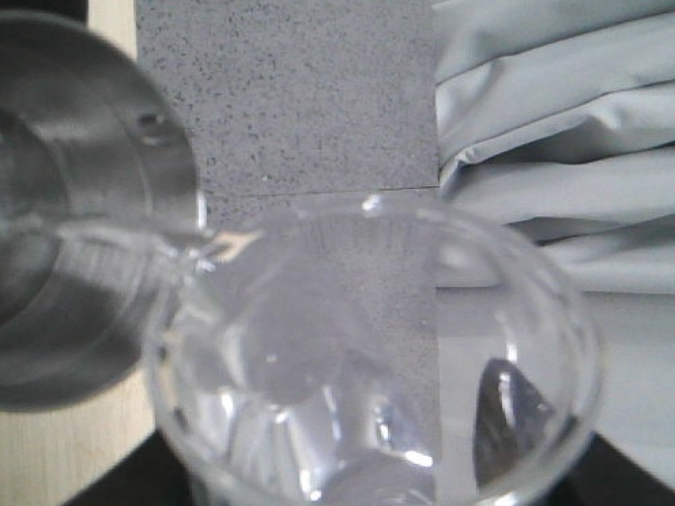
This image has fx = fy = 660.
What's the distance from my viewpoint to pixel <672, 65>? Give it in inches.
~16.9in

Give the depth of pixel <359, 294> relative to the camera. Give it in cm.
~14.0cm

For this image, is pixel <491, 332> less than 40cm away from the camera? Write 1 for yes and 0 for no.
1

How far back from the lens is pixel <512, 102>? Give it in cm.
~50.2cm

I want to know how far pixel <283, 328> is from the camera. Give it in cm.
~10.0cm

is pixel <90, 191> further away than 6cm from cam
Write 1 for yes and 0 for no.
1

